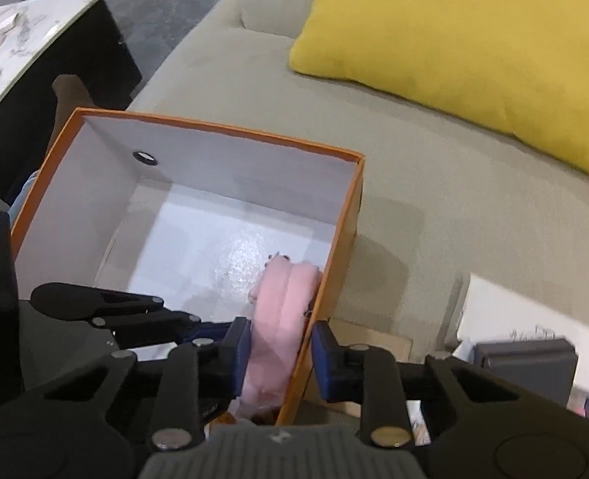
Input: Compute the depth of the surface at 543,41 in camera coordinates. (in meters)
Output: About 0.24 meters from the camera.
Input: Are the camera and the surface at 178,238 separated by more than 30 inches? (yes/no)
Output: no
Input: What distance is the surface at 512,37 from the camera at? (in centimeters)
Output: That's 25 centimeters.
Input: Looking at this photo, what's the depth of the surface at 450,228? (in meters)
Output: 0.30 meters from the camera.
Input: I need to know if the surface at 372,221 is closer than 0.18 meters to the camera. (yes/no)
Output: no
